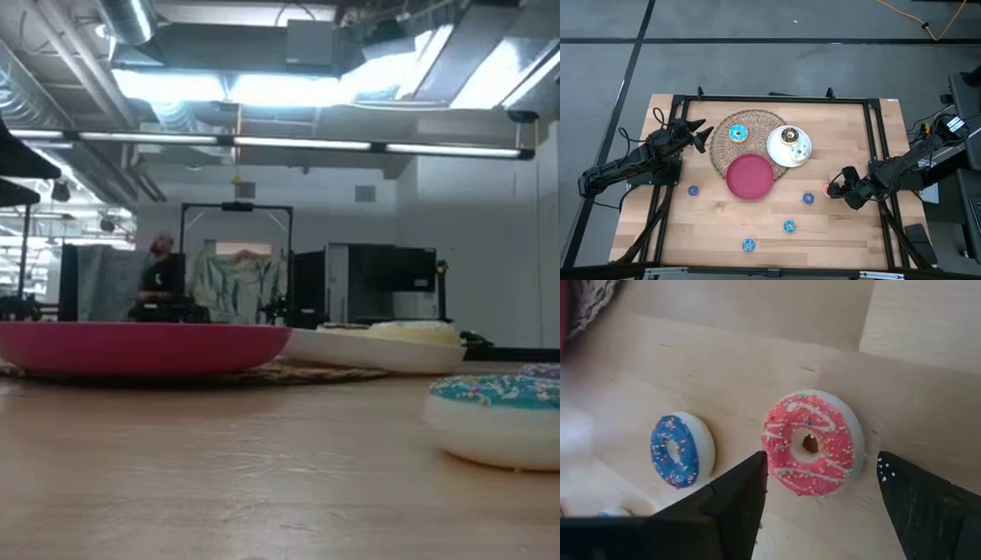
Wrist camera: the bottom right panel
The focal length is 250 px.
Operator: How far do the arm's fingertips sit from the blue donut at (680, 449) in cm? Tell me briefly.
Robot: Looks like 9.3 cm.
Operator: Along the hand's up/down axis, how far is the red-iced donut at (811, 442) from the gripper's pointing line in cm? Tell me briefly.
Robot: Estimate: 0.5 cm up.
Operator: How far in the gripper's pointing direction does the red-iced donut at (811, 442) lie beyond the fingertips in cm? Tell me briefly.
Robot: 0.9 cm.
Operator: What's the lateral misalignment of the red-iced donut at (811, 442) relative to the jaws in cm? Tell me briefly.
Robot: Should be 0.7 cm left.
